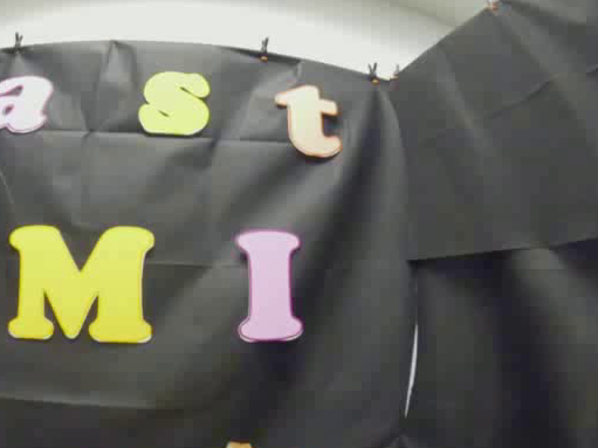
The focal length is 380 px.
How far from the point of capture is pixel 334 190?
3.458ft

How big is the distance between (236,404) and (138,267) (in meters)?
0.455

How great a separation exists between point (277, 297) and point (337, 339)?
8.15 inches

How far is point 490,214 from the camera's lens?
84.2 centimetres

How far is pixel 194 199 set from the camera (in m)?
0.940

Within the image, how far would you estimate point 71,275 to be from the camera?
0.753 m

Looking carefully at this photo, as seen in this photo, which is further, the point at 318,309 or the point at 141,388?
the point at 318,309

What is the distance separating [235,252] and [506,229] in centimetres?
67.3

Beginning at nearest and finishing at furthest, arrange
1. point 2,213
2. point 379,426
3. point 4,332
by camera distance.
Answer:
point 4,332
point 2,213
point 379,426

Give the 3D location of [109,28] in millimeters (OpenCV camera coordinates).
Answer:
(-551, -801, 988)

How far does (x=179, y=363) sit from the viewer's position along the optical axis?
0.783 m

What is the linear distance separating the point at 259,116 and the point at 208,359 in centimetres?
78.8

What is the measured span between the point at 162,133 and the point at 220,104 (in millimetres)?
210

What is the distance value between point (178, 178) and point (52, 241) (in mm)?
369

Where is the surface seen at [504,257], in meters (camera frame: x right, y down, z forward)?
(0.497, 0.061, 0.796)

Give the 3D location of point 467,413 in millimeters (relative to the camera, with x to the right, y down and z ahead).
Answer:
(456, 490, 756)

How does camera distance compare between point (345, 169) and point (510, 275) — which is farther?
point (345, 169)

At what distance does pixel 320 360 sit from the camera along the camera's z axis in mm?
916

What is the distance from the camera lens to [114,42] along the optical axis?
983 mm

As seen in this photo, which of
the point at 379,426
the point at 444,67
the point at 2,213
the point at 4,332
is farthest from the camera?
the point at 444,67

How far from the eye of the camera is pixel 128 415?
688mm

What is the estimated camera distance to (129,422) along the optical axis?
683 mm

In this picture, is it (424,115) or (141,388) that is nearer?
(141,388)
